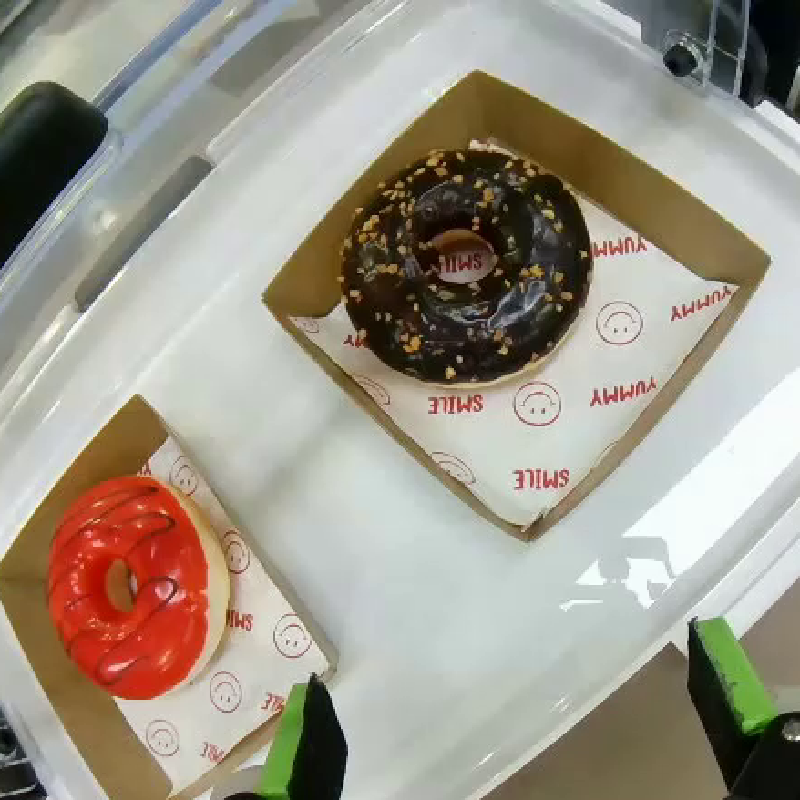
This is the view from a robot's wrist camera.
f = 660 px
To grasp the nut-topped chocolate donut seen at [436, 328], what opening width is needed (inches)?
Roughly 3.5 inches
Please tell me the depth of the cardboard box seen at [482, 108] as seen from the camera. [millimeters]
Roughly 241 millimeters
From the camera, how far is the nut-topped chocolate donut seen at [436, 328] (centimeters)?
Roughly 22.3 centimeters
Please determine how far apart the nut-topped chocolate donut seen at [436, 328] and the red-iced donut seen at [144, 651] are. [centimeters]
Roughly 16.8 centimeters
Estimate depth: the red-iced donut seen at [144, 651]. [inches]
Roughly 9.3 inches
